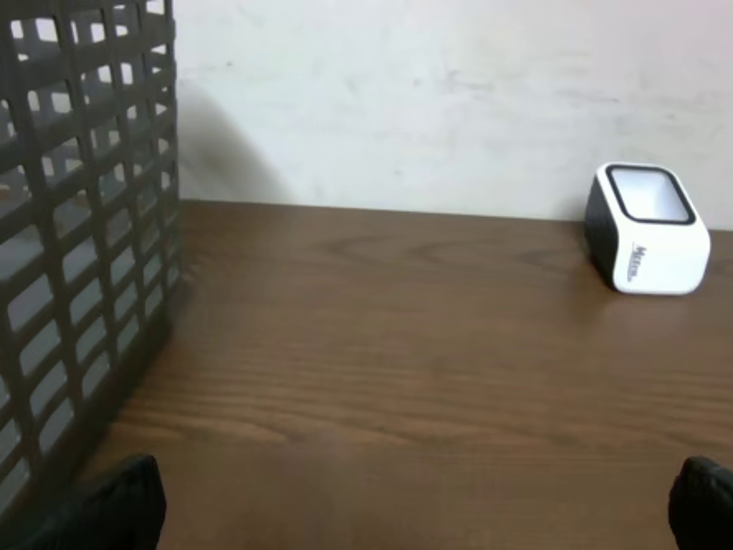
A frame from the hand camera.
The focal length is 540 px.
Prompt: gripper has to go left to reach the grey basket @ 30,142? True or false?
Response: True

Prompt: In the eye-in-hand camera, how far vertically is the grey basket @ 30,142 from the gripper's approach line? Use a full sentence.
Response: To bring the jaws onto the grey basket @ 30,142 vertically in the wrist view, the gripper should travel 1.5 inches up.

Prompt: How far away along the pointing direction is the grey basket @ 30,142 from the gripper fingertips? Use a full sentence.
Response: Measured along the approach axis, the fingertips are short of the grey basket @ 30,142 by 5.1 inches.

